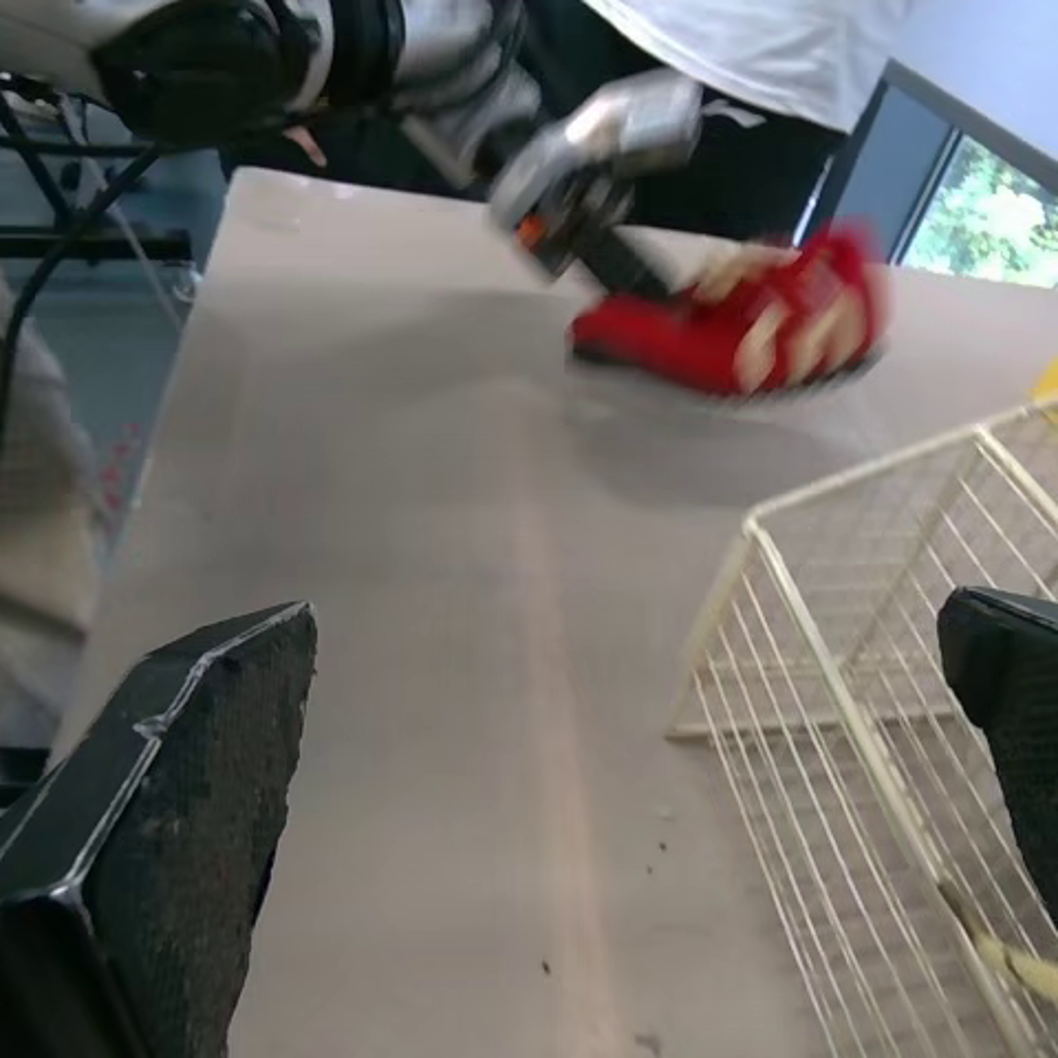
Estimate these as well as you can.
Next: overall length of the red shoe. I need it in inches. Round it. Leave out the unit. 6
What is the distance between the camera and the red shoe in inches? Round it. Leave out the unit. 16
